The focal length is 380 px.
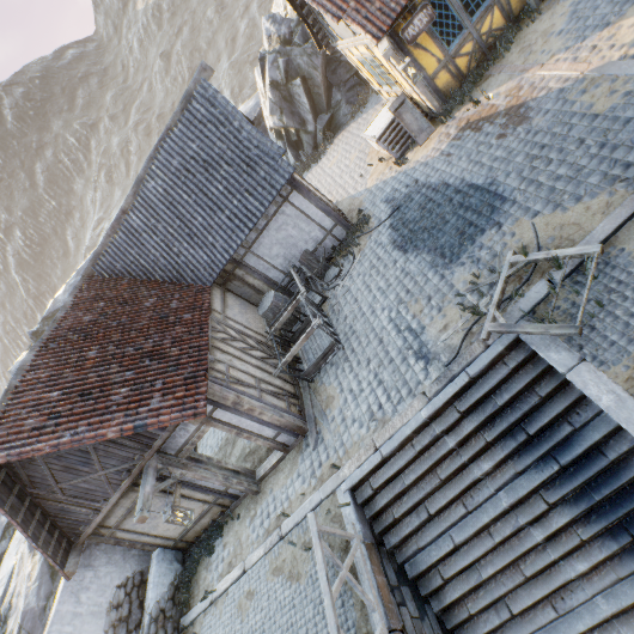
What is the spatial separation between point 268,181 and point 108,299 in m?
5.94

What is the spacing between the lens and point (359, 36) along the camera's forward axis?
1113cm

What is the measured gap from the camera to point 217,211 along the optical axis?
11.4 m

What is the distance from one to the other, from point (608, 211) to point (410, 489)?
5.83 metres

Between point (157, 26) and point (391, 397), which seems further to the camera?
point (157, 26)

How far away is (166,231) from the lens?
12.0 meters

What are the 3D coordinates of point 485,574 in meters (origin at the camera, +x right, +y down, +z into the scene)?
(2.83, 4.35, 6.30)

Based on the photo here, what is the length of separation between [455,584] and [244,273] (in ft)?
32.5

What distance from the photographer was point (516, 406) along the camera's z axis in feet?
20.7

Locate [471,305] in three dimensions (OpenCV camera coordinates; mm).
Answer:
(2998, -211, 7372)

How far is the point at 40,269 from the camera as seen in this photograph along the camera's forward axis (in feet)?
262

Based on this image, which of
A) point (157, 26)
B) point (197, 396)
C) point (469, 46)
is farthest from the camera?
point (157, 26)

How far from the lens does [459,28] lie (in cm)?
1065

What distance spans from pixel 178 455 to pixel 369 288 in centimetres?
631

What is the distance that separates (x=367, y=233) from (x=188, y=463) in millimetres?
8136

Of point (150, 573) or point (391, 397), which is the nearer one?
point (391, 397)

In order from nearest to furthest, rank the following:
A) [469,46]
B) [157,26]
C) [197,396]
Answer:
[197,396] < [469,46] < [157,26]

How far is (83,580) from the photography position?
945cm

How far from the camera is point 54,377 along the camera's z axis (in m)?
8.57

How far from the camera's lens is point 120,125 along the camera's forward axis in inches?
2892

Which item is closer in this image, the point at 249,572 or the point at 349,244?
the point at 249,572

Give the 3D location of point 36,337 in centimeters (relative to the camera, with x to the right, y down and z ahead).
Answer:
(-1905, 146, 2623)

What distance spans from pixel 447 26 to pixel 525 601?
523 inches
